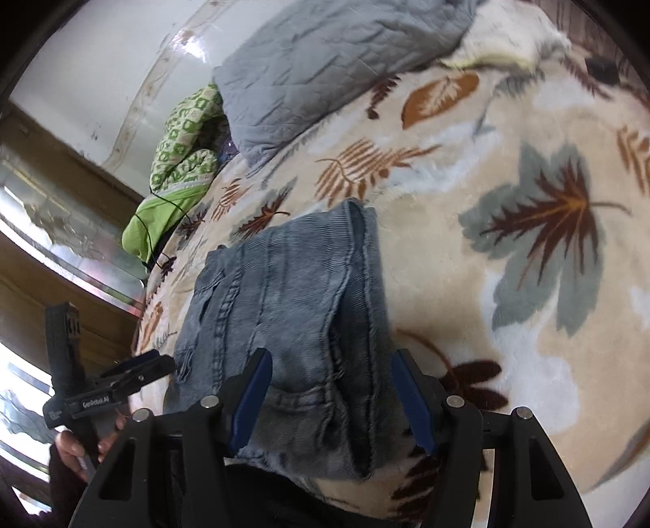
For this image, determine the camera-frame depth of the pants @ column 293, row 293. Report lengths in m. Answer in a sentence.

From the viewpoint of this photo, the pants @ column 293, row 293 is 0.172 metres away.

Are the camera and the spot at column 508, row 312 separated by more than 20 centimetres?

no

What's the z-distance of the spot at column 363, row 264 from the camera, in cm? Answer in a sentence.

The spot at column 363, row 264 sits 15.8 centimetres from the camera.

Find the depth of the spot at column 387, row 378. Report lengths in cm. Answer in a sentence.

The distance between the lens and the spot at column 387, row 378 is 13.2 centimetres.

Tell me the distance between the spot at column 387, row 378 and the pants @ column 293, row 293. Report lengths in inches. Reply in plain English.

Straight-line distance, the spot at column 387, row 378 to the pants @ column 293, row 293: 3.4 inches.

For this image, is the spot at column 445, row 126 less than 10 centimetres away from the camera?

no

